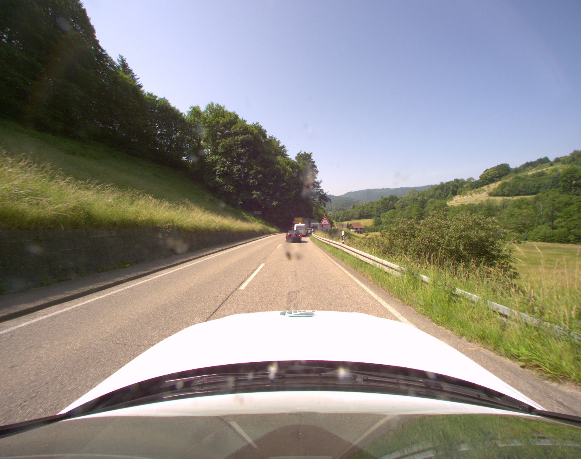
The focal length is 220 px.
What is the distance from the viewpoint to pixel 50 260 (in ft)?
20.0

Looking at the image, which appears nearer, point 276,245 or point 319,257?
point 319,257

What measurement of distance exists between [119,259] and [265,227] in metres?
38.4

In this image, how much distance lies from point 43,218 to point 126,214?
10.4 feet

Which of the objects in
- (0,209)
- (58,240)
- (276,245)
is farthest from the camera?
(276,245)

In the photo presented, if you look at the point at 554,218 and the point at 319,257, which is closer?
the point at 319,257

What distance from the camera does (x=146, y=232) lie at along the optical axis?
10.2m

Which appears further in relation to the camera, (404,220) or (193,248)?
(193,248)

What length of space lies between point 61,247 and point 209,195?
48.7 metres

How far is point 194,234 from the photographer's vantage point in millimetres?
14931

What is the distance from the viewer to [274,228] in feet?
175

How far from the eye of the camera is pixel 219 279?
6570 millimetres

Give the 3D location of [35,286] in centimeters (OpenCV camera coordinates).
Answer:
(-661, 148, 555)

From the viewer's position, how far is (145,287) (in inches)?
231

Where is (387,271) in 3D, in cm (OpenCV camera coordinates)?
(239, 109, 558)

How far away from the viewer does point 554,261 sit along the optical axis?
4008cm

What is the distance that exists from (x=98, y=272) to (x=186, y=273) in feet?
9.42

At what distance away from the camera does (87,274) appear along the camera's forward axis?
7.00 meters

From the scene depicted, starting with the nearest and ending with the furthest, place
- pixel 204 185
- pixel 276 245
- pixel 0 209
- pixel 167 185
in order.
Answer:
pixel 0 209, pixel 276 245, pixel 167 185, pixel 204 185

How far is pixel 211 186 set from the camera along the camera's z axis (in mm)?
61696

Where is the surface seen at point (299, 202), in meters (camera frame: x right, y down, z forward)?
(1.50, -8.46, 71.85)

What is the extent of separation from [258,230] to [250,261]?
25.6 metres

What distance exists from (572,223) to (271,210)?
300ft
